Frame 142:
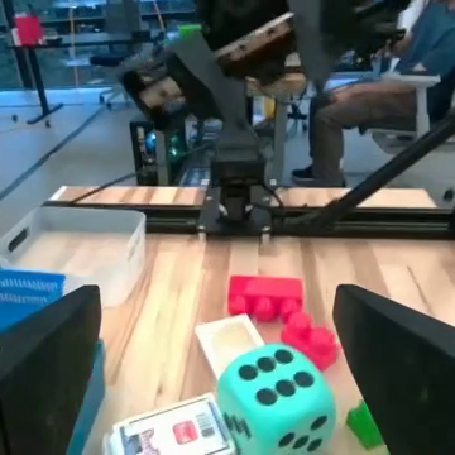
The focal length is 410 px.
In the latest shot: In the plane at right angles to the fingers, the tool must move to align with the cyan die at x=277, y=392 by 6.5cm right and 18.8cm down.
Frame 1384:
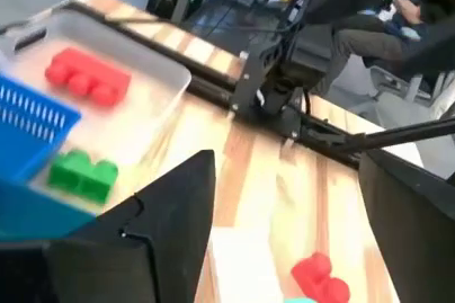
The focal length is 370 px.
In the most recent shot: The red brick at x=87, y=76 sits 44.4cm from the gripper's fingertips.
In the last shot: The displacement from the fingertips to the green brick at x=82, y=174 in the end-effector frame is 19.2cm left, 13.8cm down and 22.6cm forward.
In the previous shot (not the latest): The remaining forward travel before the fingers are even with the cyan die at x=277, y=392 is 17.9cm.
